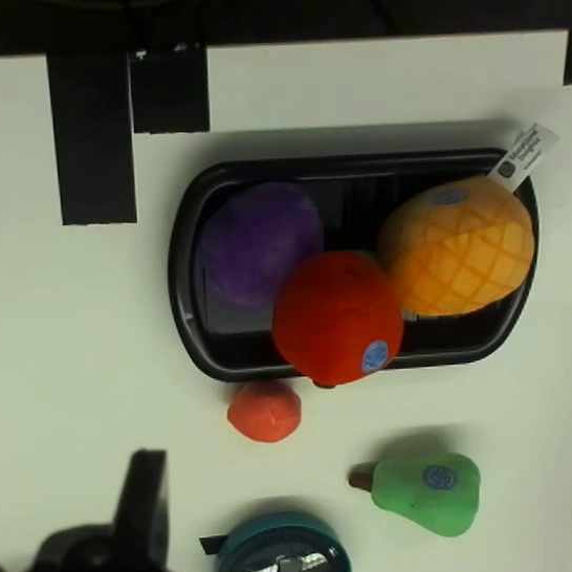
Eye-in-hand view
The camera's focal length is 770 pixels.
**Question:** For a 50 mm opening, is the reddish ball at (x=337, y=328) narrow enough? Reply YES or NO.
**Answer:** NO

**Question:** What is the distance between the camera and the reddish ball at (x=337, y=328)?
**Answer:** It's 45.1 cm away.

